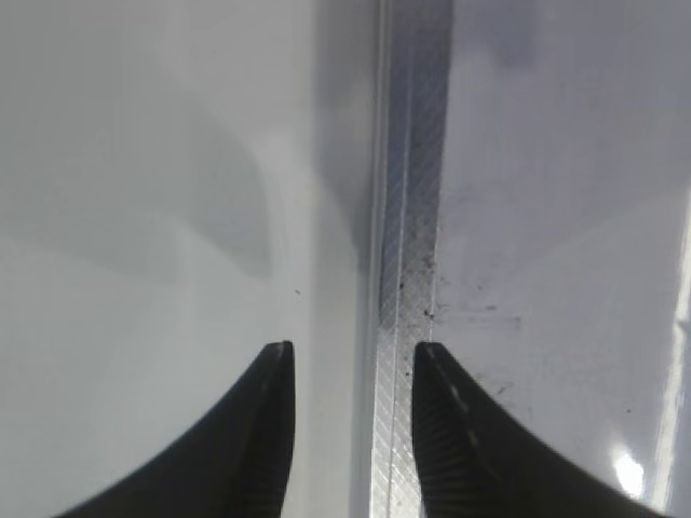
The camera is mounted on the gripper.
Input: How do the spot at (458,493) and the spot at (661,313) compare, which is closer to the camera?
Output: The spot at (458,493).
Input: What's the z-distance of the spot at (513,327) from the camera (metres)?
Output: 0.152 metres.
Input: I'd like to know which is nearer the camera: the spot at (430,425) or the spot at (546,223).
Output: The spot at (430,425).
